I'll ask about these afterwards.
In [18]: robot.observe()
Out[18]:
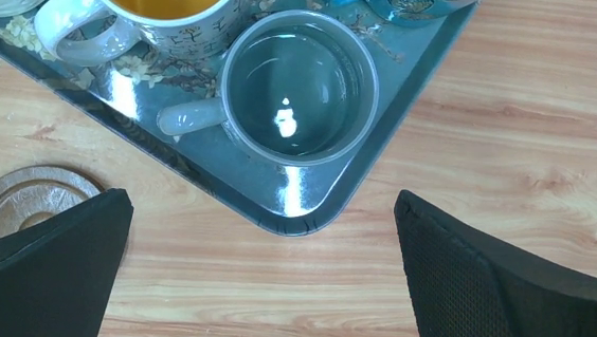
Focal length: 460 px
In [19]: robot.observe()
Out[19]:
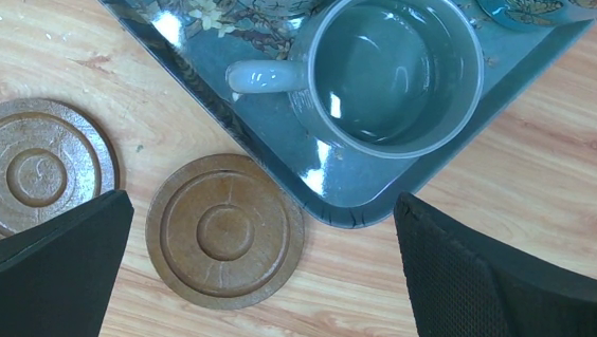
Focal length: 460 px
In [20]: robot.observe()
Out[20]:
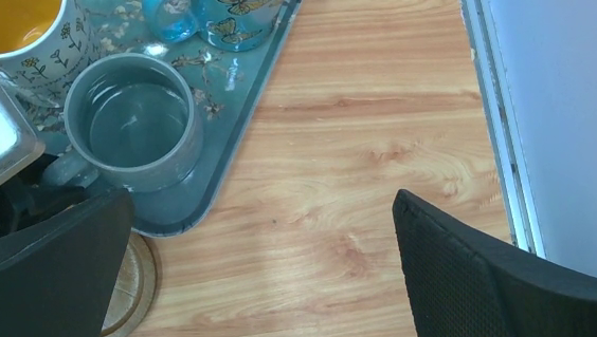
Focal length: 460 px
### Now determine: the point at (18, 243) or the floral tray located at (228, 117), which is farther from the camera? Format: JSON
{"estimate": "floral tray located at (228, 117)"}

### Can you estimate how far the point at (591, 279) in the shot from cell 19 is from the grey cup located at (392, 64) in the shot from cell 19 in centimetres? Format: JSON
{"estimate_cm": 24.2}

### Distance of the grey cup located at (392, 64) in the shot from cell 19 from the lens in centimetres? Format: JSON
{"estimate_cm": 31.1}

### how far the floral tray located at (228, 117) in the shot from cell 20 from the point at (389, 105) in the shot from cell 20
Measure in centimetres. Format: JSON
{"estimate_cm": 15.8}

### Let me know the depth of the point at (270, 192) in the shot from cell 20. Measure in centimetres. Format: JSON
{"estimate_cm": 41.5}

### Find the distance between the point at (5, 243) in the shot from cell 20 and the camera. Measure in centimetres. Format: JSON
{"estimate_cm": 9.3}

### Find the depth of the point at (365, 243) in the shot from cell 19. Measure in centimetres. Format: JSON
{"estimate_cm": 33.4}

